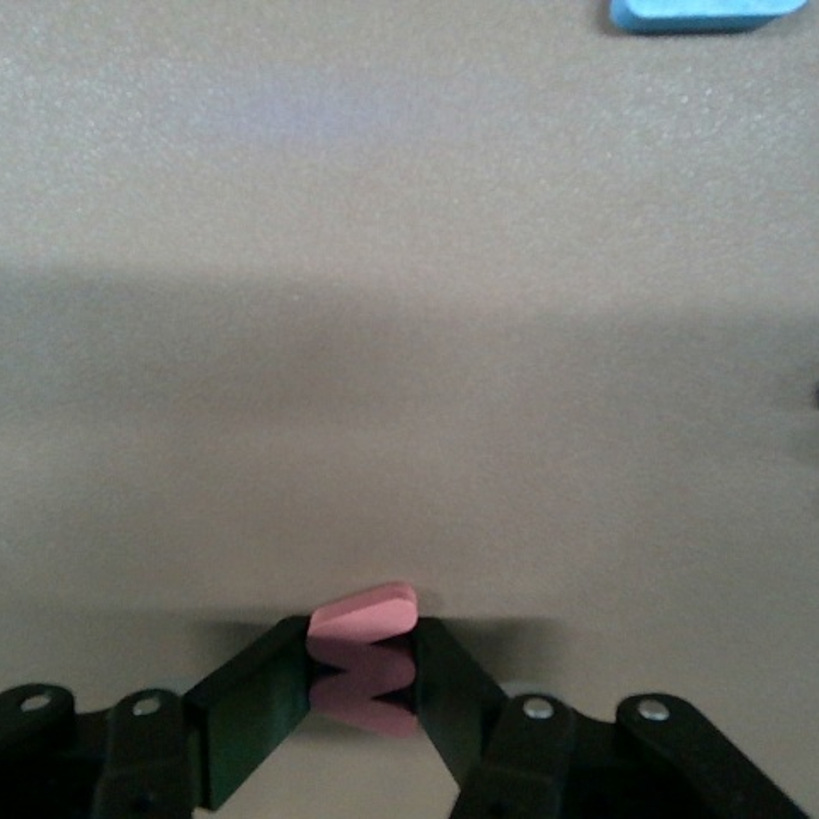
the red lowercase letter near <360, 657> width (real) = 2.2 cm
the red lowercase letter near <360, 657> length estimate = 3.1 cm
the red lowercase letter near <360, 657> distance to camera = 14.1 cm
